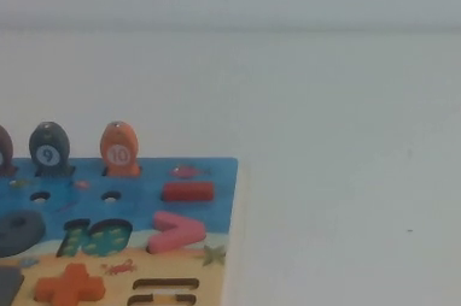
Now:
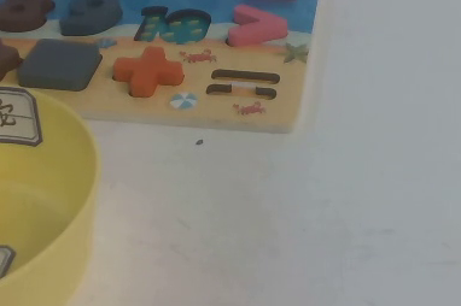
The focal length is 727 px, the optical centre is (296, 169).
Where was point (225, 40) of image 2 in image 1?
[145, 248]
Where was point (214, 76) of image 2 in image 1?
[135, 286]
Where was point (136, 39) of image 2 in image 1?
[59, 255]
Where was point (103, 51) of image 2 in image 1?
[25, 271]
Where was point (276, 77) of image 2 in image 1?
[196, 282]
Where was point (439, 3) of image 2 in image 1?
[347, 192]
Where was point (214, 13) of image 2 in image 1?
[135, 221]
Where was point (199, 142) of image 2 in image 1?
out of view
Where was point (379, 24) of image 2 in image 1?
[292, 218]
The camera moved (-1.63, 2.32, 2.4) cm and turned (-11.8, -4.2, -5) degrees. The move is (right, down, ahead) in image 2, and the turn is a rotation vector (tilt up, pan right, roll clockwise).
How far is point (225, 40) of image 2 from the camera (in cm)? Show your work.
Match in image 1: (145, 248)
Lens distortion: small
Without the rotation = (145, 248) rotated by (11.8, 4.2, 5) degrees = (200, 87)
Parallax in y = 87 − 40 = 47 px
Pixels from centre = 87 − 169 = -82 px
Depth = (focal length × move down − pixels from centre × move ahead) / parallax = (727 × 2.32 − (-82) × 2.4) / 47 = (1686.64 − (-196.8)) / 47 = 1883.44 / 47 = 40.1 cm
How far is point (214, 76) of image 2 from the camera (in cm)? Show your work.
Match in image 1: (135, 286)
Lens distortion: small
Without the rotation = (135, 286) rotated by (11.8, 4.2, 5) degrees = (189, 123)
Parallax in y = 123 − 76 = 47 px
Pixels from centre = 123 − 169 = -46 px
Depth = (focal length × move down − pixels from centre × move ahead) / parallax = (727 × 2.32 − (-46) × 2.4) / 47 = (1686.64 − (-110.4)) / 47 = 1797.04 / 47 = 38.2 cm
